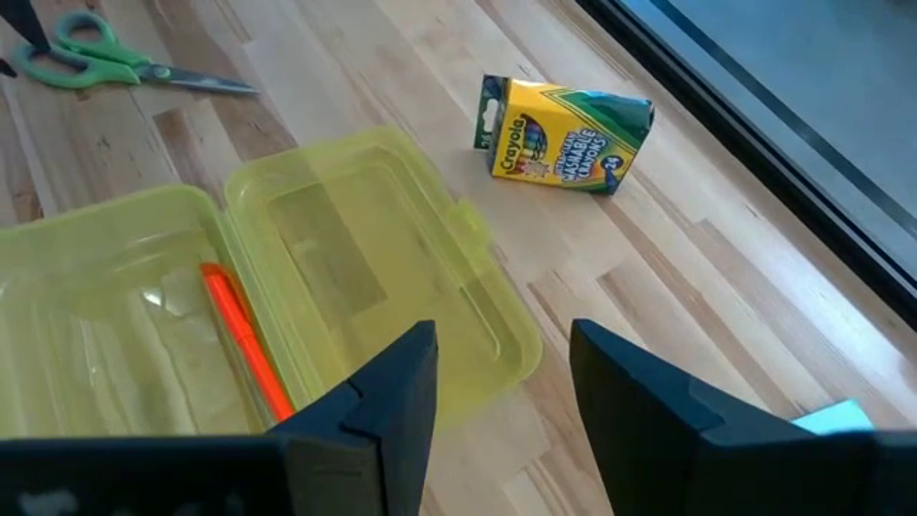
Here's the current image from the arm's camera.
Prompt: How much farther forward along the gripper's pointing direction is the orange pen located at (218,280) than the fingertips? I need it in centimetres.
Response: ~18.6 cm

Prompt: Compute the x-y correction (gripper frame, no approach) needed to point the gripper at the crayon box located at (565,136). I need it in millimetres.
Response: Right: 57 mm, then up: 22 mm

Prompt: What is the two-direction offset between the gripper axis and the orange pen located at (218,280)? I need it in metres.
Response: Left: 0.176 m, then down: 0.065 m

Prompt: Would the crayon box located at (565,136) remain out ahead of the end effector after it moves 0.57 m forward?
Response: Nope

